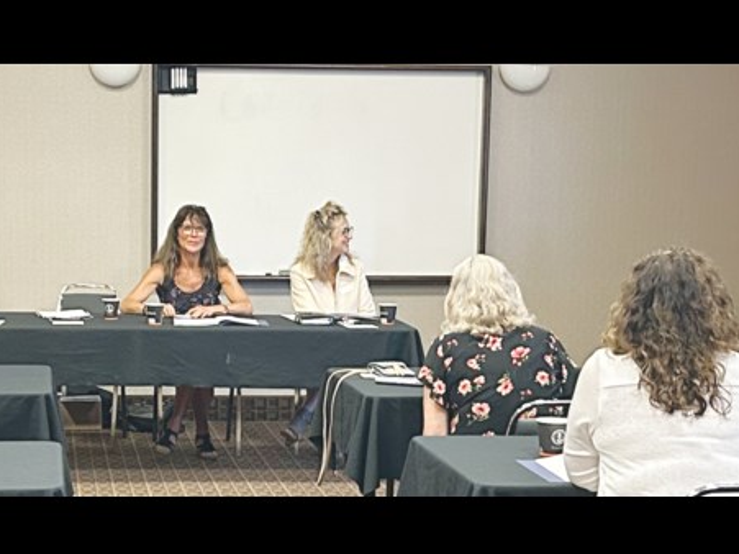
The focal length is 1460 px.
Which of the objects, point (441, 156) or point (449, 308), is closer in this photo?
point (449, 308)

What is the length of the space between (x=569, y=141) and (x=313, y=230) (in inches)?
85.5

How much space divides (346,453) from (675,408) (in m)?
2.29

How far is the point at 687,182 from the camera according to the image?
28.5 feet

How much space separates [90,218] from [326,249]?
1739 mm

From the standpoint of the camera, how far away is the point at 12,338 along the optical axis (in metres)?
6.15

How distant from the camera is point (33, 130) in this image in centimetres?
786

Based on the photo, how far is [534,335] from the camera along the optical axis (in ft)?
14.8

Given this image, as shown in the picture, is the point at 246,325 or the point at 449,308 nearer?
the point at 449,308

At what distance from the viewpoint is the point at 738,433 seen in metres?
3.12

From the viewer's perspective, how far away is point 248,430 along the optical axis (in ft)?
25.7

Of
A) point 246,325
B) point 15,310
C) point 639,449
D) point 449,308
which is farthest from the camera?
point 15,310

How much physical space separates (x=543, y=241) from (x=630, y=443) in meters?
5.46

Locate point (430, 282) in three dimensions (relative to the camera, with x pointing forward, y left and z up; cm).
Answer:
(833, -34, -3)

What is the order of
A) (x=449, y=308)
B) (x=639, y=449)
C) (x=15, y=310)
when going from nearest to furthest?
(x=639, y=449)
(x=449, y=308)
(x=15, y=310)

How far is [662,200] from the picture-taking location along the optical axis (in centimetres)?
866

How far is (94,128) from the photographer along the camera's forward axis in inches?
312

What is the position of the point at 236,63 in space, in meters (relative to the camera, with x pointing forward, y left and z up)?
(0.84, 0.08, 0.12)

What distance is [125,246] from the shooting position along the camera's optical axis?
26.3 ft

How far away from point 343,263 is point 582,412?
12.6 ft

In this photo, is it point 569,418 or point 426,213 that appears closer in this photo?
point 569,418

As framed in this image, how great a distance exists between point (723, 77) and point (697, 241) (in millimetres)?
964

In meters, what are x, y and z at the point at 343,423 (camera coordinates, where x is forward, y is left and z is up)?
(5.32, 0.10, -0.53)
